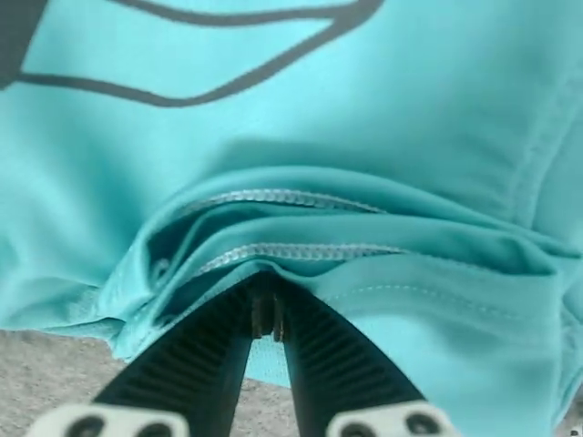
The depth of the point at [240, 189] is 10.5 centimeters.
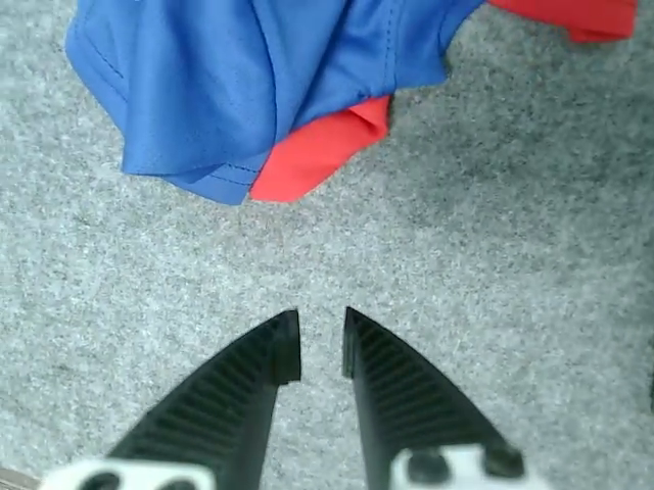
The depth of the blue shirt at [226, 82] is 14.2 centimeters.
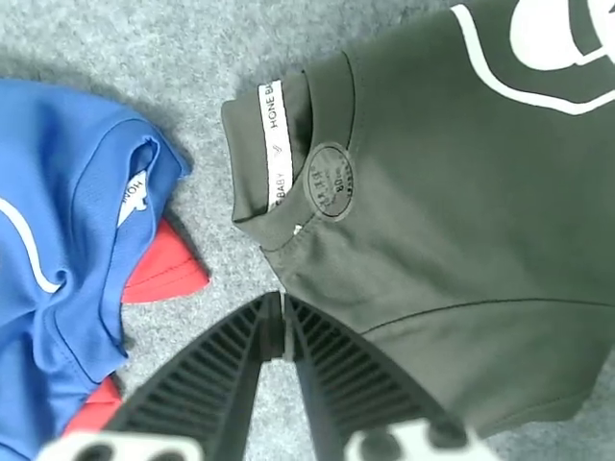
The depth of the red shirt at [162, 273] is 21.3 centimeters.
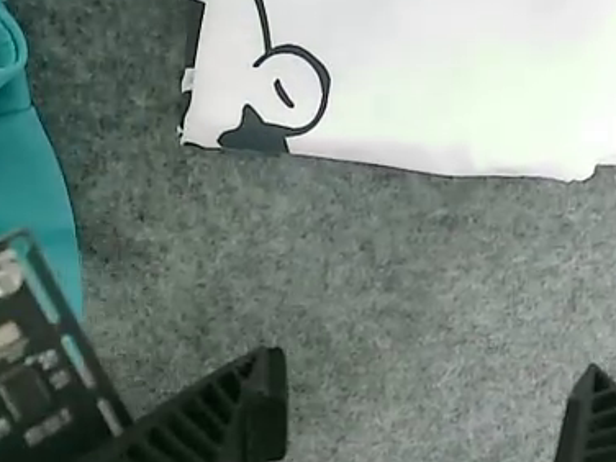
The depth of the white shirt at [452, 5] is 22.8 centimeters.
